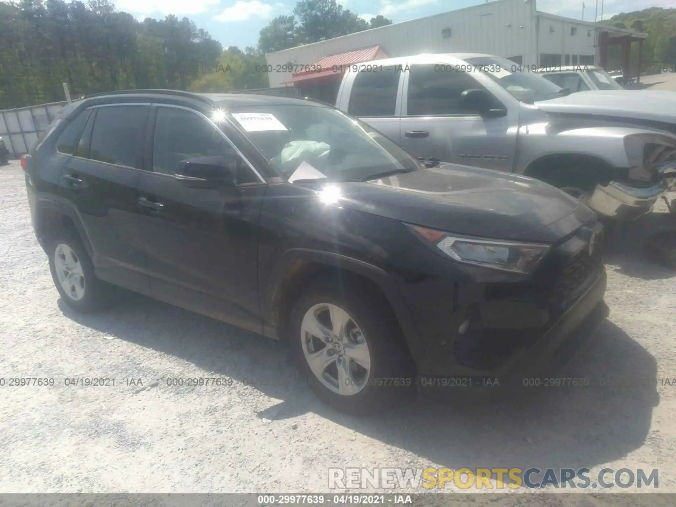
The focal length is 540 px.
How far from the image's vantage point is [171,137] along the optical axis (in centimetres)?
386

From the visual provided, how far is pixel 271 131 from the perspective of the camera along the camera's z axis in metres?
3.61

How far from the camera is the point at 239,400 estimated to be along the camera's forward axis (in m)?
3.38

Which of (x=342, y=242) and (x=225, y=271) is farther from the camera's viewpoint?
(x=225, y=271)

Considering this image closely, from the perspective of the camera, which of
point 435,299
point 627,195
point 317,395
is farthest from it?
point 627,195

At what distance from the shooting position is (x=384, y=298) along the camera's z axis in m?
2.81

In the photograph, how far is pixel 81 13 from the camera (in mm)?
36031

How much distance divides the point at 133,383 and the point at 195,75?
134 ft

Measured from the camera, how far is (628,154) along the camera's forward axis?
4.60m

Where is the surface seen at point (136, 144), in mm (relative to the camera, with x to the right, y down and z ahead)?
(-1508, -811, 4062)

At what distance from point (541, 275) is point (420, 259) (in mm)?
596

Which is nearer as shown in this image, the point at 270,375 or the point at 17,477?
the point at 17,477

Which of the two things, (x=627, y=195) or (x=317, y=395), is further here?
(x=627, y=195)

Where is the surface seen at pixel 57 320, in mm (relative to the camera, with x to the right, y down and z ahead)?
(-2491, 596, 4832)

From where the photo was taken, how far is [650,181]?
471 centimetres

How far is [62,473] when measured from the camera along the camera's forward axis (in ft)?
9.36

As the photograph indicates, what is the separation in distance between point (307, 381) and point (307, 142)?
1.59 metres

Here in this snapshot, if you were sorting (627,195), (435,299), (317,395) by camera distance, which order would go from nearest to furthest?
1. (435,299)
2. (317,395)
3. (627,195)

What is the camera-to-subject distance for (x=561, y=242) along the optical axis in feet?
9.21

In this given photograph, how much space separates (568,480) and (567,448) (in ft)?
0.76

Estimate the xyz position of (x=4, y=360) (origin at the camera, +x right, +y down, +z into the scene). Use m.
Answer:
(-2.55, 0.82, 4.16)

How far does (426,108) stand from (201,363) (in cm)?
374

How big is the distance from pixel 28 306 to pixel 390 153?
148 inches
